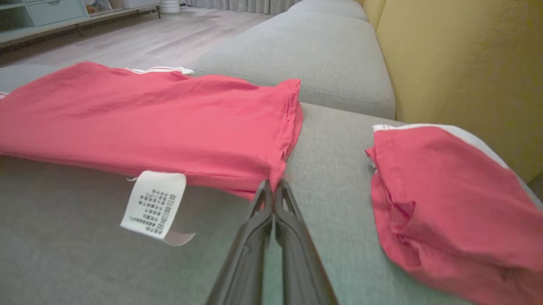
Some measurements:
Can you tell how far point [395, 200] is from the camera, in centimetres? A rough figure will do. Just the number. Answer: 17
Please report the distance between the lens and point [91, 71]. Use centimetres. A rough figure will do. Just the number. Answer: 30
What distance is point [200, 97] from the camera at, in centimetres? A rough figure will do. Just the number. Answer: 27
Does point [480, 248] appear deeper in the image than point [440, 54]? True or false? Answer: false
